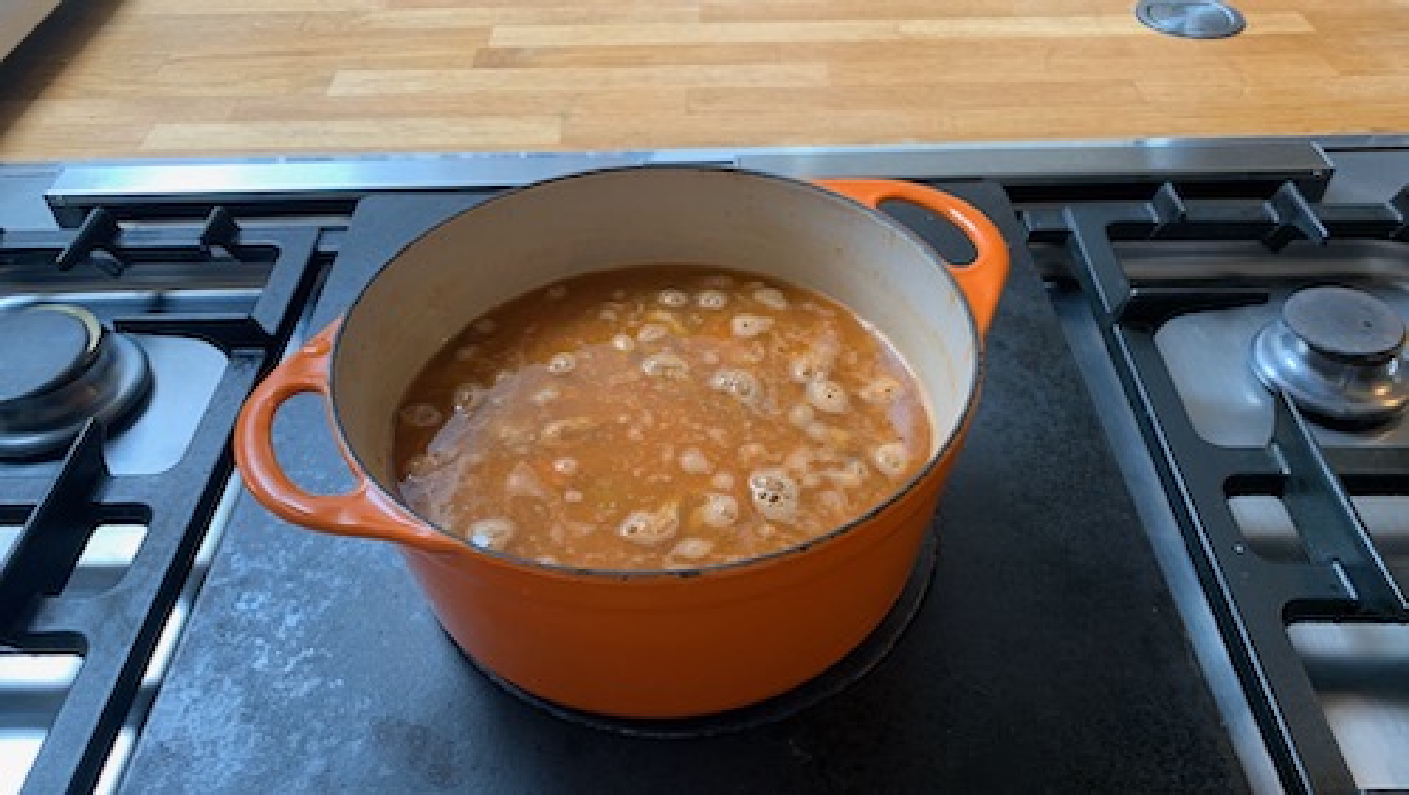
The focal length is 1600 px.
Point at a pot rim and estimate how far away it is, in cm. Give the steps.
Pixel: (728, 565)
Endpoints: (333, 418), (982, 356)
Size in the image = sqrt((982 - 333)^2 + (418 - 356)^2) = 652 px
Actual size ≈ 24.6 cm
Depth = focal length * actual size / size in the image = 1600 * 24.6 / 652 = 60.4 cm
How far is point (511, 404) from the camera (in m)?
0.746
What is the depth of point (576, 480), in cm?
69.8
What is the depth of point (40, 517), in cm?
71.4
